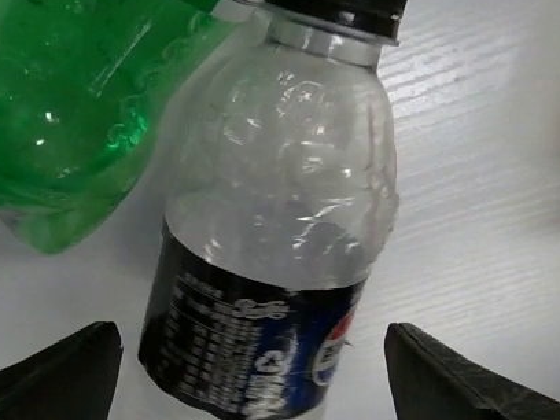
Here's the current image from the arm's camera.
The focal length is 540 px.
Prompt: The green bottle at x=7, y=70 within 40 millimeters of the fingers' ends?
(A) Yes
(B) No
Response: (B) No

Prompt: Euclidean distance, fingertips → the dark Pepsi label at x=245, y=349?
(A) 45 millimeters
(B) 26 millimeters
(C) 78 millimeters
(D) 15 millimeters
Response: (B) 26 millimeters

